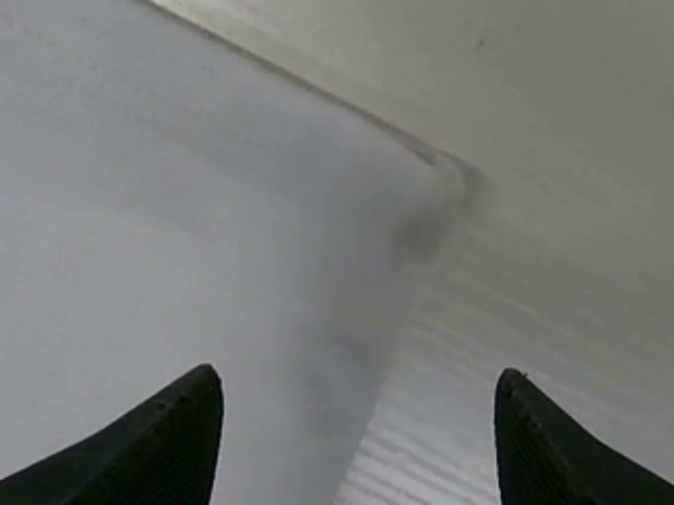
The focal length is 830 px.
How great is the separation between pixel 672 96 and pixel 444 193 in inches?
2.01

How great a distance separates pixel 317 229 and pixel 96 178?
0.047m

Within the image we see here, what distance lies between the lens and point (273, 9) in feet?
0.536

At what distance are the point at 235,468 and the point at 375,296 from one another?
0.054 m

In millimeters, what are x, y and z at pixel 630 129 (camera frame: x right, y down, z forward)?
(61, -26, 170)

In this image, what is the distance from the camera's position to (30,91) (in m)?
0.168

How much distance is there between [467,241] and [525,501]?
7.9 cm

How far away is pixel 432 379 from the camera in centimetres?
18.8

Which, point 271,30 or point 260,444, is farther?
point 260,444

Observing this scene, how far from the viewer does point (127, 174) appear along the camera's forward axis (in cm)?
17.3

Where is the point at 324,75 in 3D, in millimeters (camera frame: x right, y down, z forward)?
(-2, -35, 167)

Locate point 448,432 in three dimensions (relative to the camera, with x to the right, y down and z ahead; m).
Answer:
(0.026, 0.042, 0.193)

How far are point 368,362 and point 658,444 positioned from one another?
2.91 inches

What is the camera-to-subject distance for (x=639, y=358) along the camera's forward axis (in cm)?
18.7

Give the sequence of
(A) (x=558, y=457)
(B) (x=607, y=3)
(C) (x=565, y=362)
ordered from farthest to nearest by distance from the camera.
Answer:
(C) (x=565, y=362)
(B) (x=607, y=3)
(A) (x=558, y=457)

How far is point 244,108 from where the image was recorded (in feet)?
0.555

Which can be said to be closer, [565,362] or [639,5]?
[639,5]

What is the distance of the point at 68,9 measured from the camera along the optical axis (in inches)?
6.43

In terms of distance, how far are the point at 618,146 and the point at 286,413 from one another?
94 millimetres

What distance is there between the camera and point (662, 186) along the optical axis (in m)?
0.174

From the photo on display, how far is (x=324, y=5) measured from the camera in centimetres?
16.3

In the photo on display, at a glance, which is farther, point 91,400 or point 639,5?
point 91,400

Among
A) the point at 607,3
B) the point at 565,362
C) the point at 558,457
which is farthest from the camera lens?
the point at 565,362
